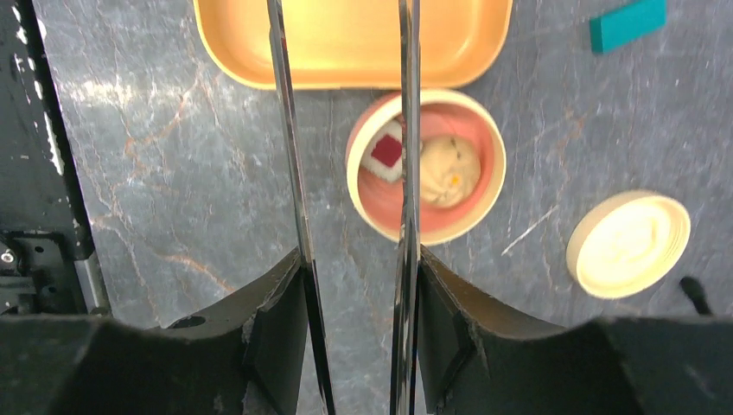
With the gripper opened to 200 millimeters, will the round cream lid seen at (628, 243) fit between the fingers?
Yes
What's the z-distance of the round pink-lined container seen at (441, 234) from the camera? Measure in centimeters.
29.6
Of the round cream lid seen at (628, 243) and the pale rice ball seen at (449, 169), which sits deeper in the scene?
round cream lid
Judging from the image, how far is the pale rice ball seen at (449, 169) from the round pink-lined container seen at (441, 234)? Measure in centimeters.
5.2
